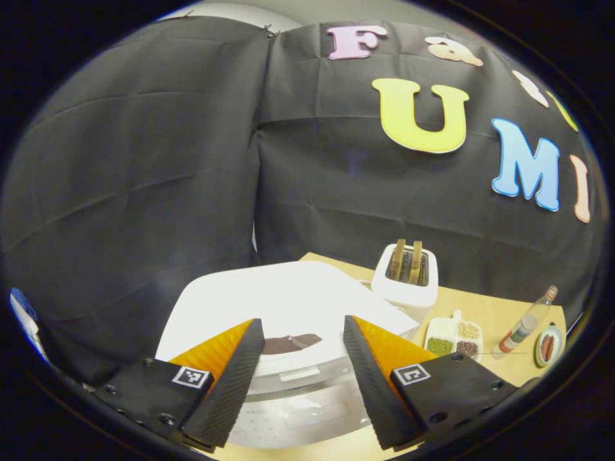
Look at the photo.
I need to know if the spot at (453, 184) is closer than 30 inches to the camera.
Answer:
yes
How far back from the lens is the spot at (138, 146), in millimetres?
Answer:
Looks like 362 millimetres.
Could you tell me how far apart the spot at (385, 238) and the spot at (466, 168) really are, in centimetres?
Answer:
I get 36.7 centimetres.
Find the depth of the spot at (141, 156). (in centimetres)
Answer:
The camera is 38.1 centimetres from the spot at (141, 156).
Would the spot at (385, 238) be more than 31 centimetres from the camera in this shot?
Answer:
yes
